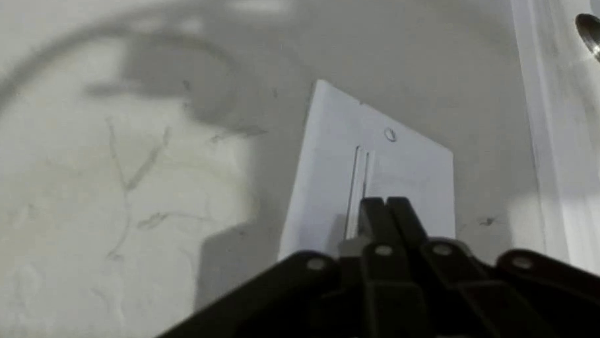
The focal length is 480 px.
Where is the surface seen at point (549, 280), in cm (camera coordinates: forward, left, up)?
(11.2, -5.9, -2.6)

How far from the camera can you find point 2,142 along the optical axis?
0.141 m

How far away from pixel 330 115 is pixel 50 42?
0.109 metres

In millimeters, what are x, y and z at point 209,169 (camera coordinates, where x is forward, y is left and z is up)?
(170, 32, 0)

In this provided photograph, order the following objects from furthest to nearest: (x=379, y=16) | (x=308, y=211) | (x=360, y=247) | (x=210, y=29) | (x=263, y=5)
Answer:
(x=379, y=16) → (x=263, y=5) → (x=210, y=29) → (x=308, y=211) → (x=360, y=247)

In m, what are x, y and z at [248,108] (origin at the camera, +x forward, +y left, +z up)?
(0.193, 0.020, 0.024)

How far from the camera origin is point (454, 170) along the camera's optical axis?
23.9 cm

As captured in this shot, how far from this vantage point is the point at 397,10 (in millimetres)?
287

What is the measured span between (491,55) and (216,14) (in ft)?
0.637

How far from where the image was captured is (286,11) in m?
0.235

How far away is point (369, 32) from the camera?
26.2 centimetres

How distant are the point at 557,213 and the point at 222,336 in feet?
0.737

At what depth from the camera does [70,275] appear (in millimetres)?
132

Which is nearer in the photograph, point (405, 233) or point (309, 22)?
point (405, 233)

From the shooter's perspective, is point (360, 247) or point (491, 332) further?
point (360, 247)

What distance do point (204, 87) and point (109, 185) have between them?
0.057 meters

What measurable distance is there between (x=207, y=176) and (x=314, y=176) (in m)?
0.043

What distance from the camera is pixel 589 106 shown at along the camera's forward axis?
38.5 centimetres

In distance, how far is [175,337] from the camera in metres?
0.093

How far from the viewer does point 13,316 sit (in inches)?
4.78

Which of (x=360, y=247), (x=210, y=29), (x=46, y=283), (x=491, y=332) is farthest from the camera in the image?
(x=210, y=29)

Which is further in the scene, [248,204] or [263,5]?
[263,5]

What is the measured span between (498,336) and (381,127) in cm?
14.6
